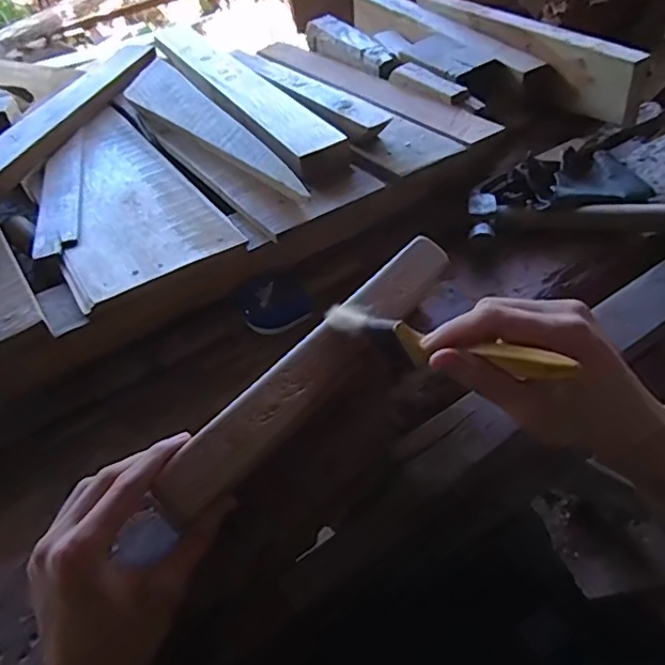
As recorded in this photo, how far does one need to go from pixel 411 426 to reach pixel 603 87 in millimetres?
474

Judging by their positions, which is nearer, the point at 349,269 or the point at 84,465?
the point at 84,465

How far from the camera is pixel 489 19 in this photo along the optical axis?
78.4cm

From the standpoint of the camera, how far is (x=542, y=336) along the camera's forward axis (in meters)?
0.34

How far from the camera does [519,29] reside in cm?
75.2

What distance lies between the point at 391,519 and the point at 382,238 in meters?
0.28

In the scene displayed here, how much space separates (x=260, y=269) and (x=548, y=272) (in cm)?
27.4

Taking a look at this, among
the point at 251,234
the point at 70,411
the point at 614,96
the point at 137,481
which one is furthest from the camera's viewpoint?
the point at 614,96

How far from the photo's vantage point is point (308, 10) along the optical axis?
1651 mm

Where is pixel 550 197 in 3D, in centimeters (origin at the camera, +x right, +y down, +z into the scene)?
(21.9, -13.6, 60.1)

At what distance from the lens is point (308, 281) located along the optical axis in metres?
0.58

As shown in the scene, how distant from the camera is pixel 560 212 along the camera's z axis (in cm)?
59.6

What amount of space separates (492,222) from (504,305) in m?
0.27

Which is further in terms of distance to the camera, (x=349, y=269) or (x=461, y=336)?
(x=349, y=269)

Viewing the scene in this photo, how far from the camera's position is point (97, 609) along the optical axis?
0.32m

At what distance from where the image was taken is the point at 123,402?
503 millimetres

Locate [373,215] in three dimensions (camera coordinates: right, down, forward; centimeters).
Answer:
(4.0, -11.5, 58.8)

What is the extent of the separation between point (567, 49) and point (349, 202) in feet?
1.17

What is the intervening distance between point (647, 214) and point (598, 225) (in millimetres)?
44

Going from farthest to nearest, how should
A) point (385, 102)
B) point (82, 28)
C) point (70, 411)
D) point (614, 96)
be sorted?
point (82, 28) → point (385, 102) → point (614, 96) → point (70, 411)

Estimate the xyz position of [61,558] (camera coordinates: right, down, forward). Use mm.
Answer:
(-143, 119, 315)

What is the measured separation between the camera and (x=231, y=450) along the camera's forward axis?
37.3 cm

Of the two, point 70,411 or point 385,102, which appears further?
point 385,102
